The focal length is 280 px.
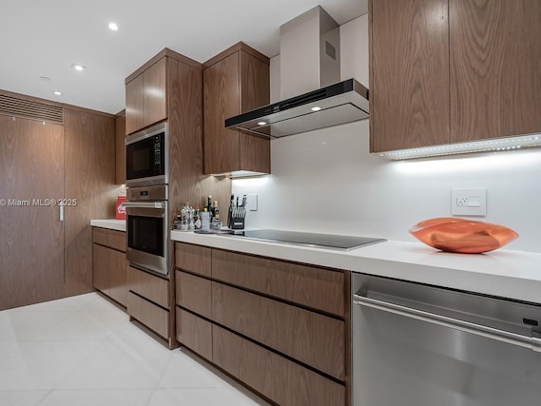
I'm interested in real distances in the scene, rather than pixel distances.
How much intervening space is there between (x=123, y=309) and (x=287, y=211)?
7.03 feet

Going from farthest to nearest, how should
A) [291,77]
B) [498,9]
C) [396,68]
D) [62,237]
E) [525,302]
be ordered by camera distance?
[62,237]
[291,77]
[396,68]
[498,9]
[525,302]

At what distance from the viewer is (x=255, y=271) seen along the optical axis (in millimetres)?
1518

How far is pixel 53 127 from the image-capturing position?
310 cm

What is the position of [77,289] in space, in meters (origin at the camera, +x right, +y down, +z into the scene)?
(-2.34, 1.05, 3.25)

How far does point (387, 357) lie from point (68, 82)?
3380 millimetres

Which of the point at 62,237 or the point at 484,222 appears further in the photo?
the point at 62,237

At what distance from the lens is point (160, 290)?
216 cm

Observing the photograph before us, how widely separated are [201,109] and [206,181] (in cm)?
61

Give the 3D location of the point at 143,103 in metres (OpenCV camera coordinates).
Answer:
(-1.11, -0.87, 2.36)

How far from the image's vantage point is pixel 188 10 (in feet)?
5.62

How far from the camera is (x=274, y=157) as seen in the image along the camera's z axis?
2.26 m

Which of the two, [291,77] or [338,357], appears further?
[291,77]

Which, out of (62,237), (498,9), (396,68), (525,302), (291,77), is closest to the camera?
(525,302)

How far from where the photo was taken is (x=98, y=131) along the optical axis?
3478mm

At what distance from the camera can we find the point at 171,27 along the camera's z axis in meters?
1.86

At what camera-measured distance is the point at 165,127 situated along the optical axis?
6.92 ft

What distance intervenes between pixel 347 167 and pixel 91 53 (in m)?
2.18

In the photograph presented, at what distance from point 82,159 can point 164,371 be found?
2.76 meters

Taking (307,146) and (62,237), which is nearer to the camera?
(307,146)

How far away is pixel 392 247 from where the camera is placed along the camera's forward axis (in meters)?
1.38

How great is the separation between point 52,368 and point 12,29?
2.33 metres

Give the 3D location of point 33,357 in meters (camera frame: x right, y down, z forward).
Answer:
(-1.74, 1.13, 1.95)
